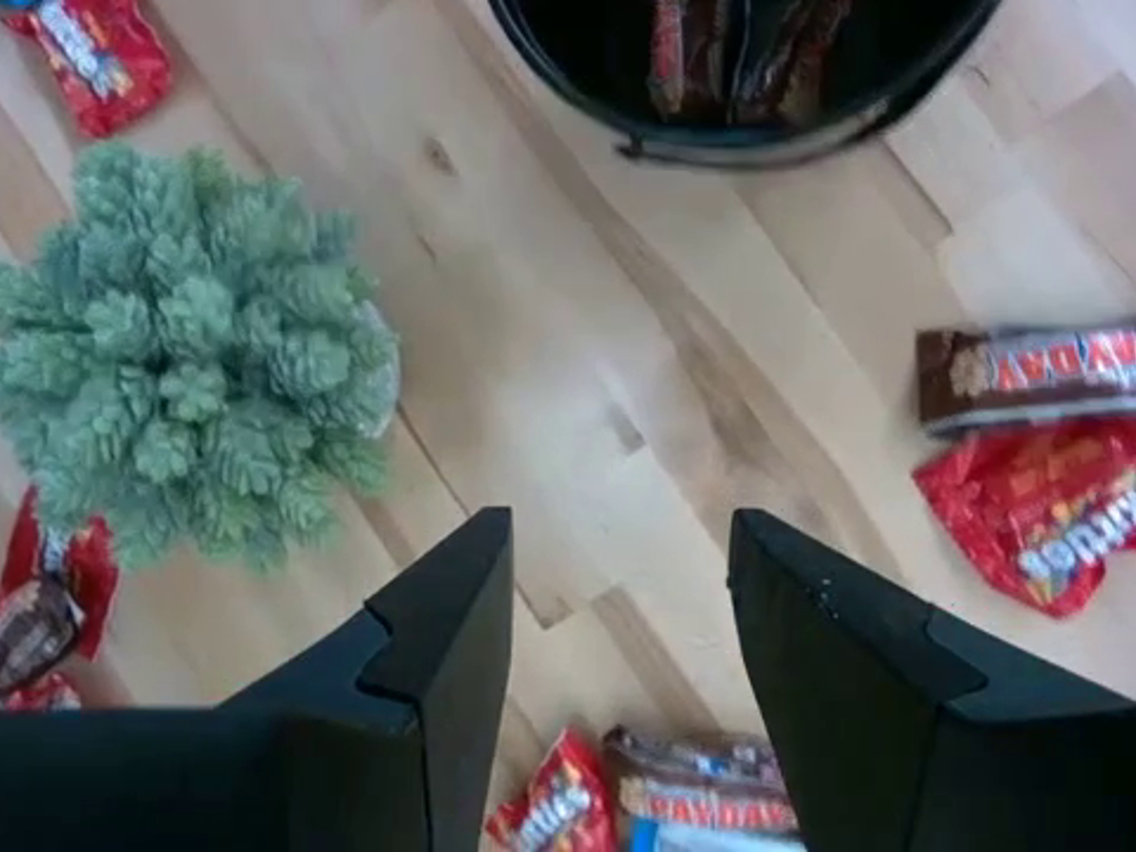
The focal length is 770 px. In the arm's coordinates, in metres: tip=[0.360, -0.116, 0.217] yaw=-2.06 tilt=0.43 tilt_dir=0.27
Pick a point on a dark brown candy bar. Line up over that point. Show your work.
Dark brown candy bar: at (1007, 377)
Where the gripper would land: (752, 438)
Gap right in the image ≈ 0.090 m
Gap up in the image ≈ 0.025 m
Image right, in the arm's axes = (cos(yaw), sin(yaw)) = (cos(-2.06), sin(-2.06)) = (-0.470, -0.883)
Image up, in the arm's axes = (-sin(yaw), cos(yaw)) = (0.883, -0.470)
Move = gap right × image right + gap up × image up = 0.090 × (-0.470, -0.883) + 0.025 × (0.883, -0.470) = (-0.020, -0.091) m
Goal = tip + move = (0.360, -0.116) + (-0.020, -0.091) = (0.340, -0.207) m
Distance to move = √((-0.020)² + (-0.091)²) = 0.093 m
Lined up to begin with (within 0.02 m)? 0.093 ≥ 0.02, so no
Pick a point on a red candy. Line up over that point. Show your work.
Red candy: at (107, 57)
Where the gripper would land: (752, 438)
Gap right in the image ≈ -0.290 m
Gap up in the image ≈ 0.173 m
Image right, in the arm's axes = (cos(yaw), sin(yaw)) = (cos(-2.06), sin(-2.06)) = (-0.470, -0.883)
Image up, in the arm's axes = (-sin(yaw), cos(yaw)) = (0.883, -0.470)
Move = gap right × image right + gap up × image up = -0.290 × (-0.470, -0.883) + 0.173 × (0.883, -0.470) = (0.289, 0.175) m
Goal = tip + move = (0.360, -0.116) + (0.289, 0.175) = (0.649, 0.059) m
Distance to move = √(0.289² + 0.175²) = 0.338 m
Lined up to begin with (within 0.02 m)? 0.338 ≥ 0.02, so no
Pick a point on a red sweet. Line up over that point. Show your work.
Red sweet: at (1054, 495)
Where the gripper would land: (752, 438)
Gap right in the image ≈ 0.110 m
Gap up in the image ≈ -0.019 m
Image right, in the arm's axes = (cos(yaw), sin(yaw)) = (cos(-2.06), sin(-2.06)) = (-0.470, -0.883)
Image up, in the arm's axes = (-sin(yaw), cos(yaw)) = (0.883, -0.470)
Move = gap right × image right + gap up × image up = 0.110 × (-0.470, -0.883) + (-0.019) × (0.883, -0.470) = (-0.068, -0.088) m
Goal = tip + move = (0.360, -0.116) + (-0.068, -0.088) = (0.292, -0.204) m
Distance to move = √((-0.068)² + (-0.088)²) = 0.111 m
Lined up to begin with (within 0.02 m)? 0.111 ≥ 0.02, so no
